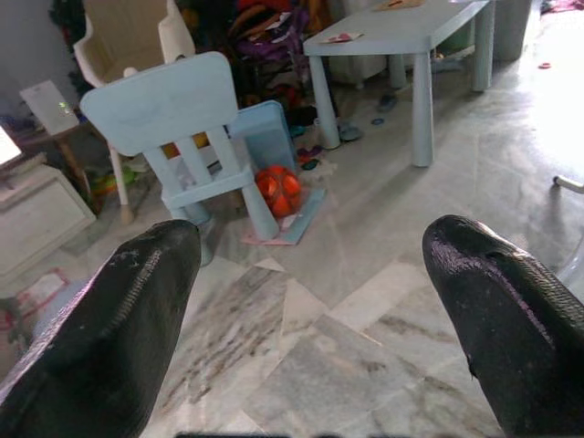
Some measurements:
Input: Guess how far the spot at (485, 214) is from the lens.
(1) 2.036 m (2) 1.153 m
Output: 2
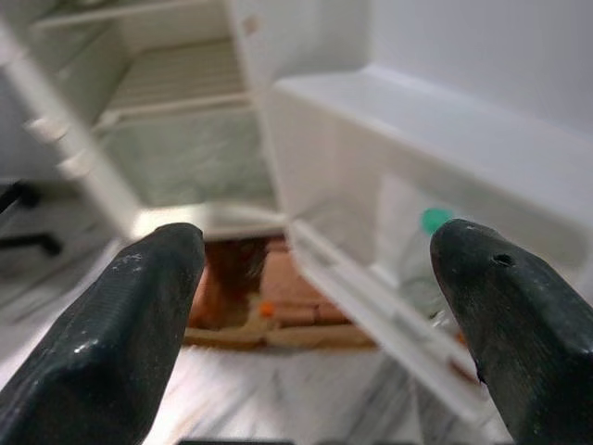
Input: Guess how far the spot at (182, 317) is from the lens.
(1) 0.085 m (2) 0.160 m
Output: 1
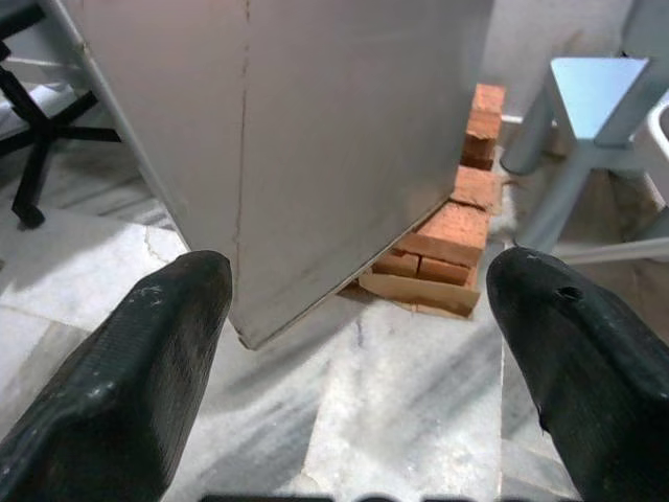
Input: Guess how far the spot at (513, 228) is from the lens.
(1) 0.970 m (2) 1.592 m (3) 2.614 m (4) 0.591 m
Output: 1
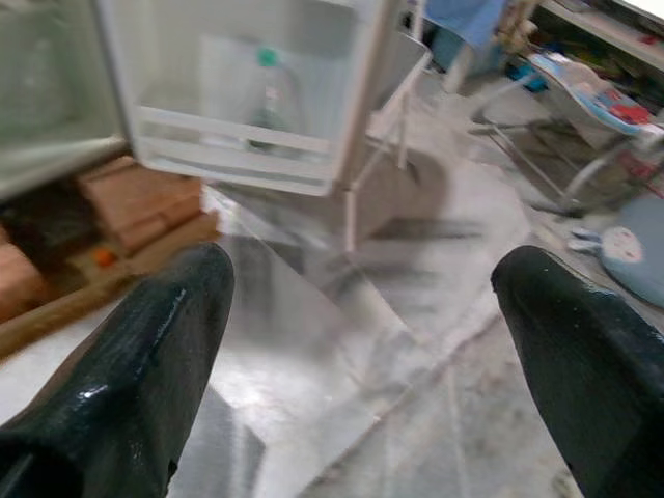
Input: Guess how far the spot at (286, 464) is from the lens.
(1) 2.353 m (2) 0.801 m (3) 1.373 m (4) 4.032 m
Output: 2
